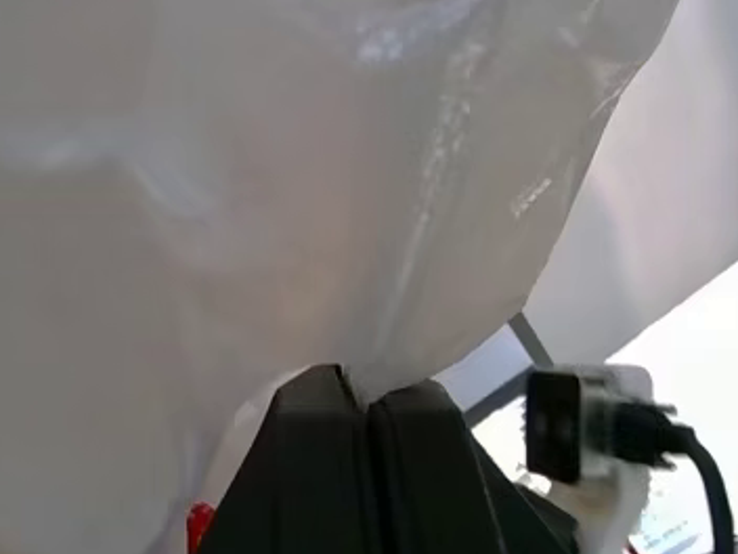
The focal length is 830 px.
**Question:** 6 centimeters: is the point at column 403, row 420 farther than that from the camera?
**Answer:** Yes.

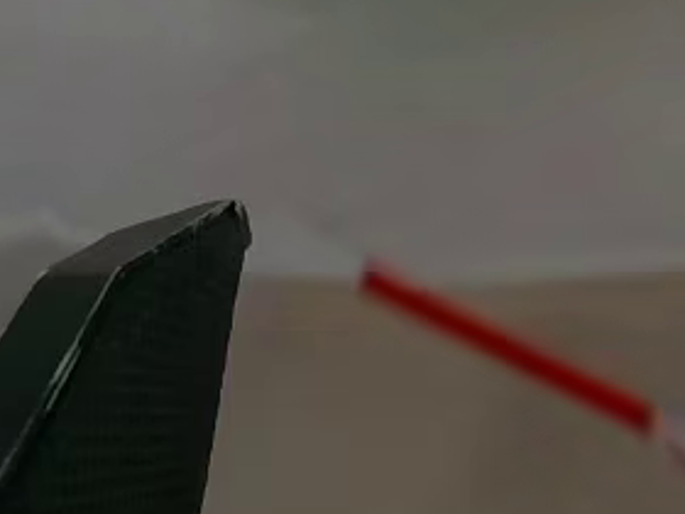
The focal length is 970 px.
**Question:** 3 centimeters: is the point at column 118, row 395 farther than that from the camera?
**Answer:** Yes.

